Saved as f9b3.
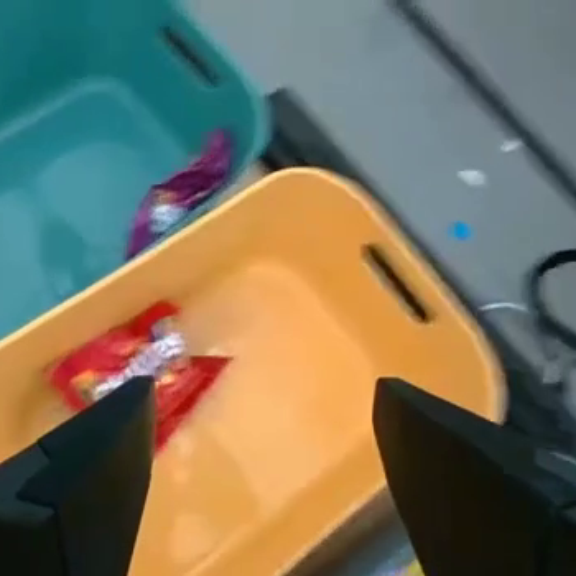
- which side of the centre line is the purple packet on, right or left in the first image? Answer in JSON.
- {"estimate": "left"}
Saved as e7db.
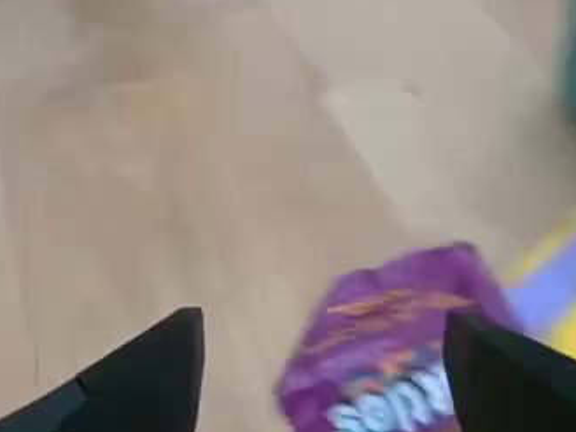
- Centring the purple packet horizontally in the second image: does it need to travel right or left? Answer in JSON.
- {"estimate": "left"}
